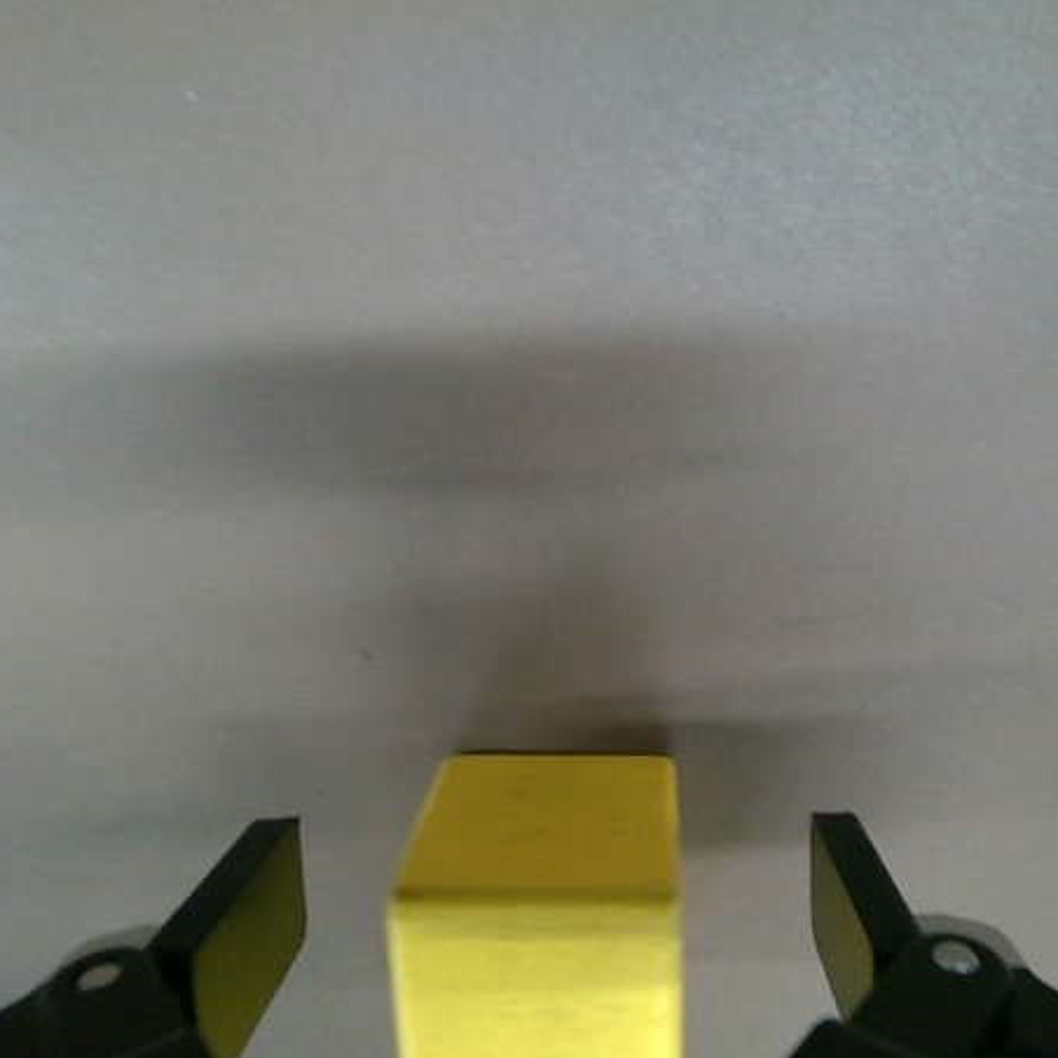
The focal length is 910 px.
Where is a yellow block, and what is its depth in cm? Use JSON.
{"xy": [534, 946], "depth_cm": 15.3}
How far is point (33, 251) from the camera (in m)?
0.17
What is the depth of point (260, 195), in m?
0.17
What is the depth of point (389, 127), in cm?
16.8
